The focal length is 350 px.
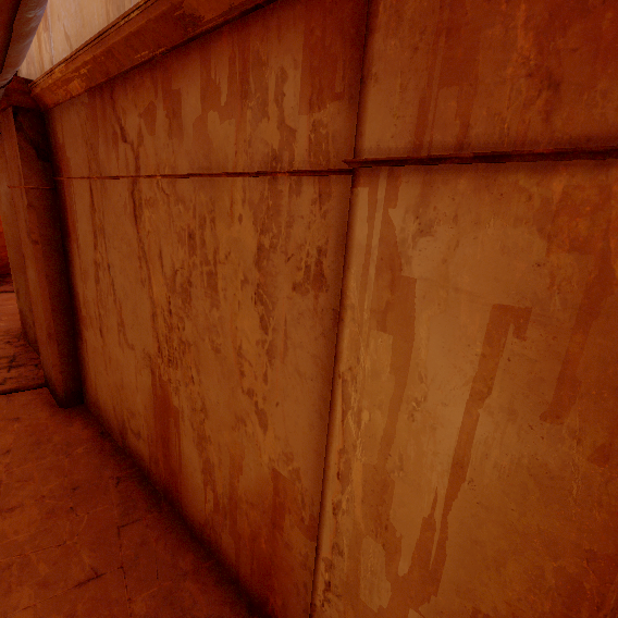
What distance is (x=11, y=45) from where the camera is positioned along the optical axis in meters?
1.98

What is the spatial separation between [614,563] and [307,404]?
50.0 inches

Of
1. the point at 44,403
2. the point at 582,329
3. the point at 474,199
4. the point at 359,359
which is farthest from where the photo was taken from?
the point at 44,403

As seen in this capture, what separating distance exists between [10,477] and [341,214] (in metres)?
4.59

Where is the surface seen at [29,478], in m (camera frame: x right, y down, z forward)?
(-3.05, 1.85, 3.67)

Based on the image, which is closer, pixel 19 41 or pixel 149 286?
pixel 19 41

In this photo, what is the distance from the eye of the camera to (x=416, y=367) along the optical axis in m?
1.18

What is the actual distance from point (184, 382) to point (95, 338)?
7.00 ft

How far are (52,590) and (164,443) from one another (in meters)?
1.29

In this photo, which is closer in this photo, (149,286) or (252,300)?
(252,300)

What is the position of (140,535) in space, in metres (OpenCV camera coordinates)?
(-1.56, 2.10, 3.14)

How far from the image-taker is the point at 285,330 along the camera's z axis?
1909mm

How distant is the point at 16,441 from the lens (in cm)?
420

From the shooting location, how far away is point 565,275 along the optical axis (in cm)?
88

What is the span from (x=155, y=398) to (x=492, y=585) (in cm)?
298

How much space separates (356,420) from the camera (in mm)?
1392

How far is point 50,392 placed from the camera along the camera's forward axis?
17.2 feet

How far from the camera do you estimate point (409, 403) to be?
122 cm

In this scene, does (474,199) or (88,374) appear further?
(88,374)

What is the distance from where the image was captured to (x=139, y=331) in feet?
10.6

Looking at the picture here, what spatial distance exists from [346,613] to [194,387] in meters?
1.74

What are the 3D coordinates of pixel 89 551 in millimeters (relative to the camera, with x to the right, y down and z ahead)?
(-1929, 2128, 2962)

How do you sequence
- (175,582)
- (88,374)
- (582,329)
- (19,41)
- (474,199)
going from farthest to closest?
(88,374)
(175,582)
(19,41)
(474,199)
(582,329)
